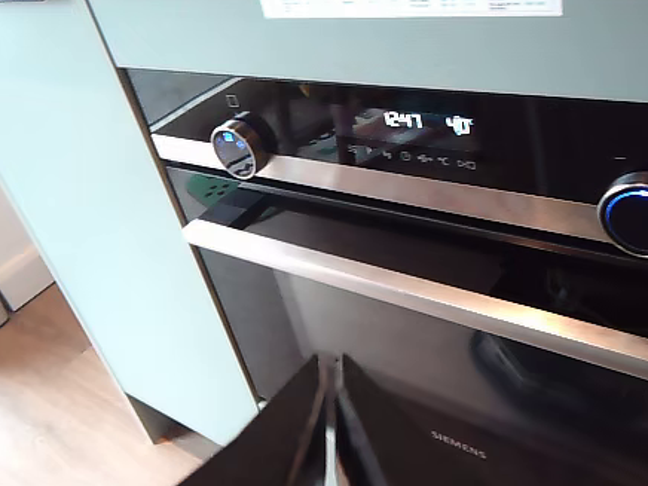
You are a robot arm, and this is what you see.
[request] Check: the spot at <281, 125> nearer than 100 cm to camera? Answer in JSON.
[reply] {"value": true}
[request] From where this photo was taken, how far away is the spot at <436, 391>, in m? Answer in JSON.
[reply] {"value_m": 0.675}
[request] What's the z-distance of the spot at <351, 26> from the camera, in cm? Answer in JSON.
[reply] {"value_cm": 47.9}
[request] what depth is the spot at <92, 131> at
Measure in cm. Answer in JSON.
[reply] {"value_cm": 77.1}
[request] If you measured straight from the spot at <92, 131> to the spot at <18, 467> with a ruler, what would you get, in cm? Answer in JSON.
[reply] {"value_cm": 95.2}
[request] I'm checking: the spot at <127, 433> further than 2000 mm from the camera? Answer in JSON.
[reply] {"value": false}
